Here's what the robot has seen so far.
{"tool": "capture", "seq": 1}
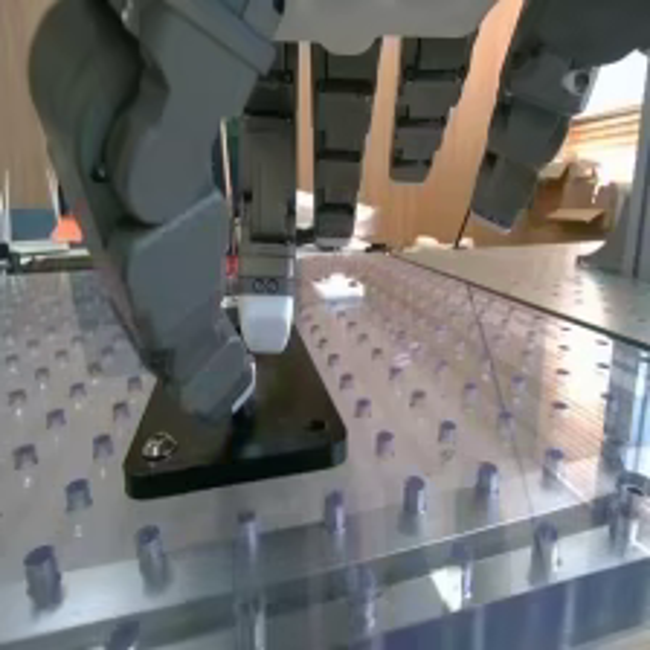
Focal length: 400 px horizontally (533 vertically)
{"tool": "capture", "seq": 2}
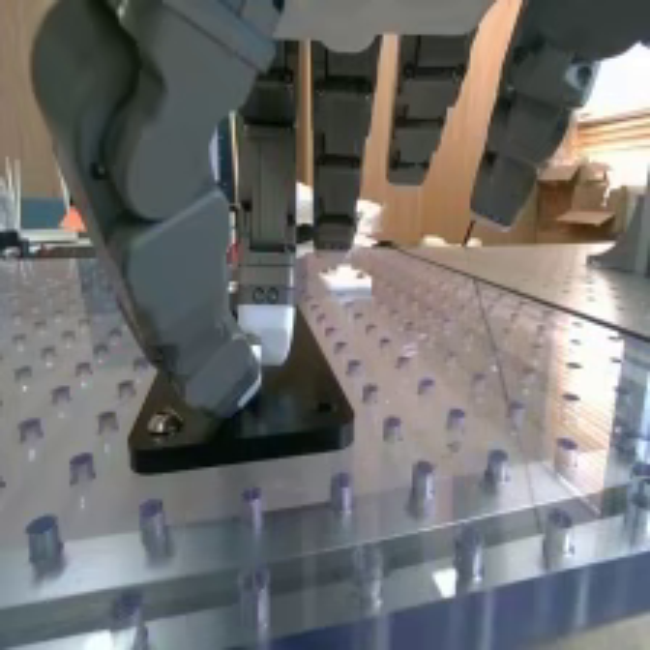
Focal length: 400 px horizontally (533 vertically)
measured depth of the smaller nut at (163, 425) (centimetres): 12.1
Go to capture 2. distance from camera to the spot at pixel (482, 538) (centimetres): 9.5
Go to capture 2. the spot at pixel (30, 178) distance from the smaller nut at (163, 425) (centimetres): 300.4
